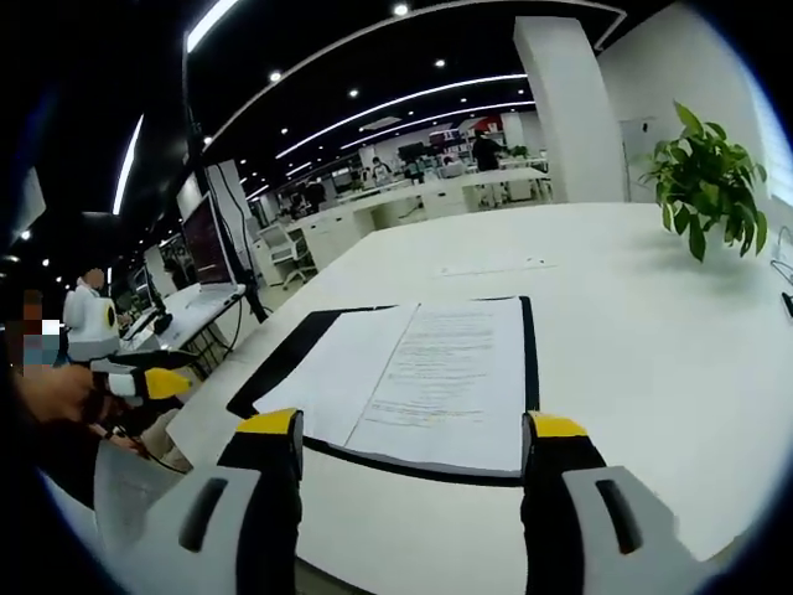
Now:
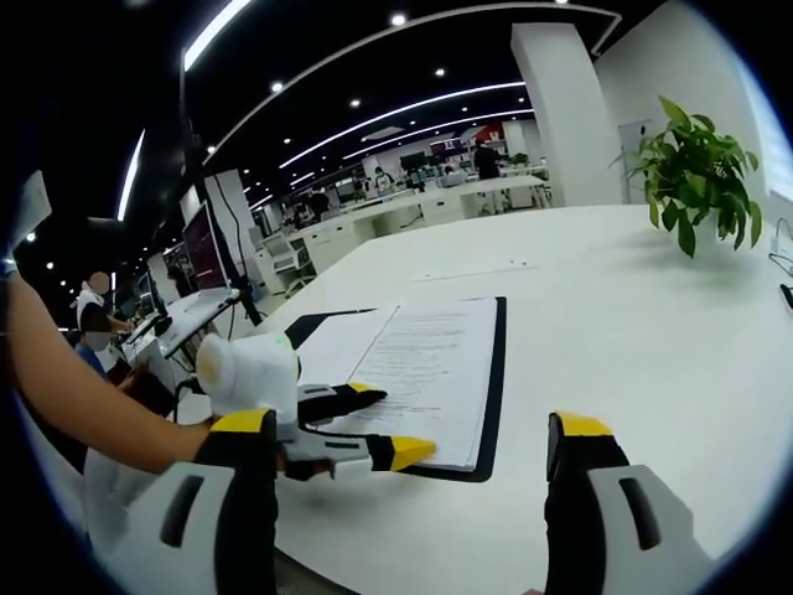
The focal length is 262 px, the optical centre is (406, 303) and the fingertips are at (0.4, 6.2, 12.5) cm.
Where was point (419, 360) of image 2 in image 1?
[451, 361]
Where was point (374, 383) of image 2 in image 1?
[406, 386]
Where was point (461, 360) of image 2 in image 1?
[496, 362]
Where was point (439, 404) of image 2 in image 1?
[480, 407]
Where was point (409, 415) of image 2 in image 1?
[449, 420]
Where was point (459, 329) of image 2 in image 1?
[488, 329]
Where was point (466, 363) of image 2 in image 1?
[501, 366]
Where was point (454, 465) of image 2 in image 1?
[499, 470]
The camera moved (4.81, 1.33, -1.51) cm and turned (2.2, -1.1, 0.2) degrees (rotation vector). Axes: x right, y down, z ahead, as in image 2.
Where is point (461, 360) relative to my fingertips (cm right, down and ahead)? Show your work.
Same point in image 1: (496, 362)
Lens distortion: too large to triangulate
Depth by eye ≈ 31.5 cm
Right of the camera ≈ 6.8 cm
Down from the camera ≈ 7.0 cm
Offset = (right, down, depth) - fingertips = (6.8, 7.0, 31.5) - (0.4, 6.2, 12.5) = (6.4, 0.8, 19.0) cm
Would closing now pinch that exact spot? no
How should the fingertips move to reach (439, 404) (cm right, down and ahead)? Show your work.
Same point in image 1: (480, 407)
Lens distortion: too large to triangulate
Depth by eye ≈ 26.3 cm
Right of the camera ≈ 3.4 cm
Down from the camera ≈ 10.7 cm
Offset = (right, down, depth) - fingertips = (3.4, 10.7, 26.3) - (0.4, 6.2, 12.5) = (3.0, 4.5, 13.8) cm
Would closing now pinch that exact spot? no
